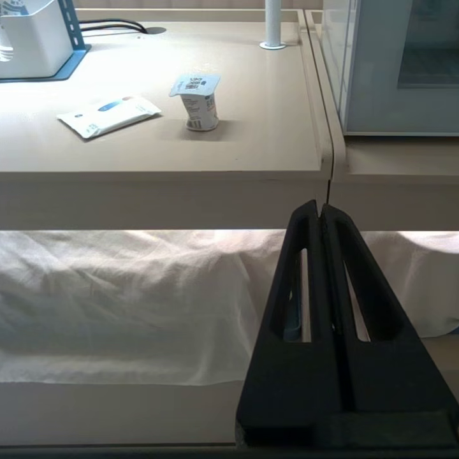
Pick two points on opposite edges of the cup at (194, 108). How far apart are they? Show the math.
Physical size ≈ 7.7 cm
Opposite edges: (194, 74), (194, 131)
Size in pixels = 131 - 74 = 57 px
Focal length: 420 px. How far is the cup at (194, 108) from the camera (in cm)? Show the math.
Depth = focal length * physical size / size in pixels = 420 * 7.7 / 57 = 56.7 cm
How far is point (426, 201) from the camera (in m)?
0.549
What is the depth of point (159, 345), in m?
0.856
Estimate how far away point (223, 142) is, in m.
0.566
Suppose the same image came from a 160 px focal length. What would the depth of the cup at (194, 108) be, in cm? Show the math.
Depth = focal length * physical size / size in pixels = 160 * 7.7 / 57 = 21.6 cm
